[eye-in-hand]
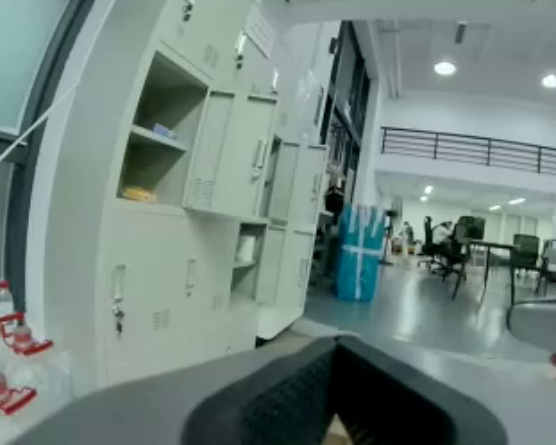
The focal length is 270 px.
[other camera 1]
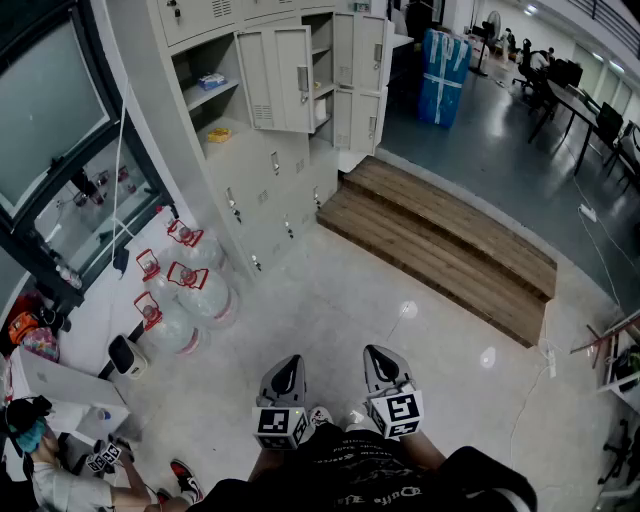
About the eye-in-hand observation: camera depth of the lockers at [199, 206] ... 85.0 centimeters
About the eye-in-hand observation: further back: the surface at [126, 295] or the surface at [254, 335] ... the surface at [254, 335]
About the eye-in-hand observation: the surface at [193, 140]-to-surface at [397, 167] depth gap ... 388.3 centimeters
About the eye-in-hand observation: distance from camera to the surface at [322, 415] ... 9.5 centimeters
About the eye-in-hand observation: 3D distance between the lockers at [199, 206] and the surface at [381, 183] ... 466.3 centimeters
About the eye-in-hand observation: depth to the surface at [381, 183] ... 488.3 centimeters
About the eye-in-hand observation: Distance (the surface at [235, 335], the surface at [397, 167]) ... 459.3 centimeters
